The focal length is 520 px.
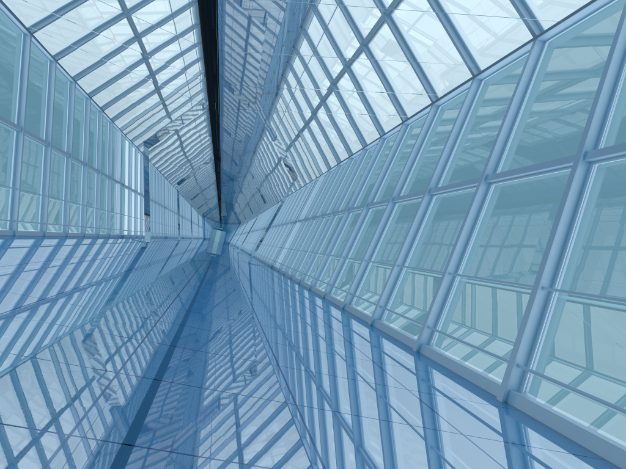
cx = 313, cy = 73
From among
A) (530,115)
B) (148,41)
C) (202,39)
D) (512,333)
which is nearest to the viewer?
(202,39)

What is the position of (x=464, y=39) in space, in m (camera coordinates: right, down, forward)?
(2.29, -0.50, 7.80)

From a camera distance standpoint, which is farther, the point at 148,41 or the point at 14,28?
the point at 14,28

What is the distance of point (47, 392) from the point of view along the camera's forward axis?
92.0 inches

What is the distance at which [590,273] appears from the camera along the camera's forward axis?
3821cm

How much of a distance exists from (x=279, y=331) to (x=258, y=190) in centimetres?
2755

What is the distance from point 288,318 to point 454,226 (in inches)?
1014

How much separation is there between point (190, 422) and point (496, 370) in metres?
35.4

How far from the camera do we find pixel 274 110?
1216 cm

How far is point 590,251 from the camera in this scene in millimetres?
38812

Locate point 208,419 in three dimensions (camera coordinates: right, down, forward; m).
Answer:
(-0.49, 1.62, 2.42)

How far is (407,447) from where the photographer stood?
2597 mm

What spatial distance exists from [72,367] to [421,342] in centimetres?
456

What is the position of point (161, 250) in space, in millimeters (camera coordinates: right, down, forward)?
(-5420, 6336, 18540)

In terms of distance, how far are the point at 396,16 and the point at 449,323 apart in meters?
26.7

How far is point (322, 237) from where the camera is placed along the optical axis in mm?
16024

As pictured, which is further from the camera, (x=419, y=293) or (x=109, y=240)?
(x=419, y=293)

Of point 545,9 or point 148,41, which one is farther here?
point 148,41

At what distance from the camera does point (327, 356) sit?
463 cm

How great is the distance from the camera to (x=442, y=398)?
3.89 metres

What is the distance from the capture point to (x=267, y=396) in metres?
2.99

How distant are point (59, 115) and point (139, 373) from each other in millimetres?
31306

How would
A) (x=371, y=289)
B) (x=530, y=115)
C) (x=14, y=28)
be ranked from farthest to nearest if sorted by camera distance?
(x=530, y=115) → (x=14, y=28) → (x=371, y=289)
